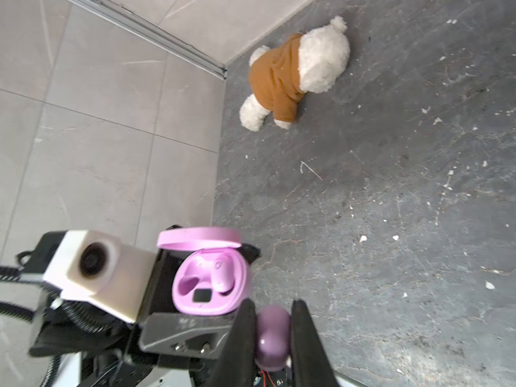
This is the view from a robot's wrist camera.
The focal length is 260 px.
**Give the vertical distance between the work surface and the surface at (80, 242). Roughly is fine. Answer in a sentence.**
Its height is 38 cm.

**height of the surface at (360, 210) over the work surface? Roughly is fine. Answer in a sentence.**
It's 0 cm up.

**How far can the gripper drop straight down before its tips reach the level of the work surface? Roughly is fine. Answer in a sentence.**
I'd estimate 33 cm.

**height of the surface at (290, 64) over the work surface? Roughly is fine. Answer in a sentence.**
Its height is 10 cm.

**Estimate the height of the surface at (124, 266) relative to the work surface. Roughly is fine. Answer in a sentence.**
Its height is 34 cm.

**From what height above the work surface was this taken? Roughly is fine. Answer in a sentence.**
It's 41 cm up.

